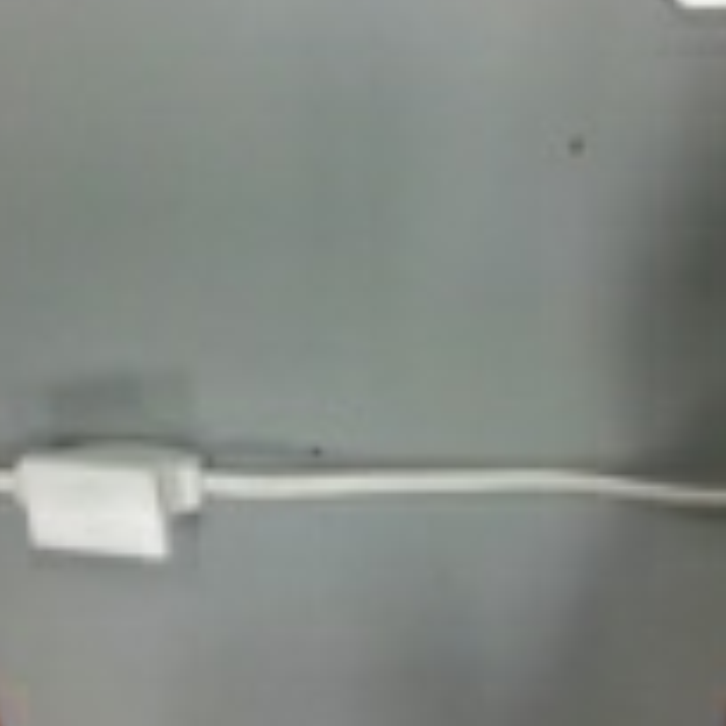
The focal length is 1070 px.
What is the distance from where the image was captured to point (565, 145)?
31.1 centimetres

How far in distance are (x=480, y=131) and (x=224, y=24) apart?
0.077 m

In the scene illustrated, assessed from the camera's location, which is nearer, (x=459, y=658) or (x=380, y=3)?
(x=380, y=3)

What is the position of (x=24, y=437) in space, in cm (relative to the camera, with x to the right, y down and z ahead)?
(-10.7, 2.4, 34.3)

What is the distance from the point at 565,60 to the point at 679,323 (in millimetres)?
87

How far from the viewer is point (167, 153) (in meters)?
0.313

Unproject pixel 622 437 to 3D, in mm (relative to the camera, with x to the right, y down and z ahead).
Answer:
(82, 24, 341)

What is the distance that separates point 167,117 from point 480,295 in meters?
0.104

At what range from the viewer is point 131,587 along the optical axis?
0.365 meters

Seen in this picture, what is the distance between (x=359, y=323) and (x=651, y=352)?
9.1 centimetres

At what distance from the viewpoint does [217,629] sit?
1.214 ft

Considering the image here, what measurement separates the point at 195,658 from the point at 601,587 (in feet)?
0.466

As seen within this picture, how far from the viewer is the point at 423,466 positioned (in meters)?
0.344

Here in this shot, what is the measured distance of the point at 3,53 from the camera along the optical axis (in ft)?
0.998

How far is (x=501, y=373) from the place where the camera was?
1.096 ft

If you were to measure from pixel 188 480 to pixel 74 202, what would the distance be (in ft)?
0.293

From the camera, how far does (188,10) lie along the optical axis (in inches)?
11.84

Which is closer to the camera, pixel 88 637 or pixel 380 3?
pixel 380 3

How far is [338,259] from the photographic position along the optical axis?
1.061 ft

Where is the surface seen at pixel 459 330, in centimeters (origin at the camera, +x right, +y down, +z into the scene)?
(2.9, -1.0, 33.0)
